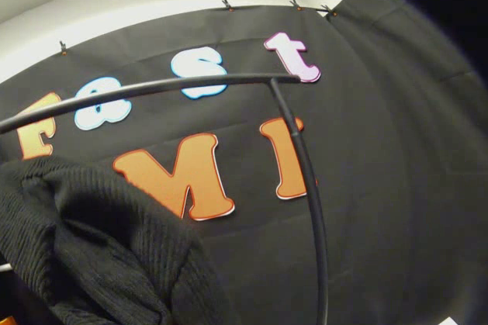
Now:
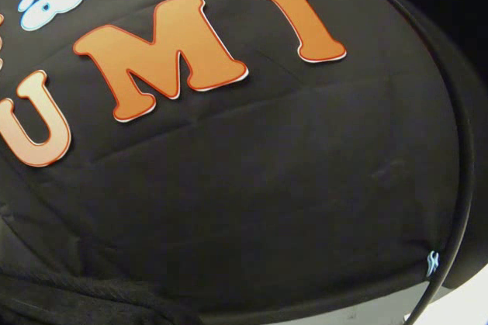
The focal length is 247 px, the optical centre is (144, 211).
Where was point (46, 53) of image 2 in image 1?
[91, 157]
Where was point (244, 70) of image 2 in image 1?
[231, 207]
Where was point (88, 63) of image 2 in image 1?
[122, 179]
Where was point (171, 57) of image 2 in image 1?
[182, 190]
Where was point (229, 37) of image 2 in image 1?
[227, 177]
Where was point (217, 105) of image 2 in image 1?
[208, 231]
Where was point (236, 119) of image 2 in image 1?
[218, 241]
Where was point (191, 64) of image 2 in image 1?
[194, 198]
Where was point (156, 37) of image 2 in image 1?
[175, 171]
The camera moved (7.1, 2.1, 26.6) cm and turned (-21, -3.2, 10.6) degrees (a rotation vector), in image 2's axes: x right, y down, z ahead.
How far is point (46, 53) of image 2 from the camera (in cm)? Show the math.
Same point in image 1: (91, 157)
Lens distortion: too large to triangulate
Depth ≈ 54.0 cm
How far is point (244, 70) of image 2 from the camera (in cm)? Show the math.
Same point in image 1: (231, 207)
Lens distortion: too large to triangulate
Depth ≈ 48.3 cm
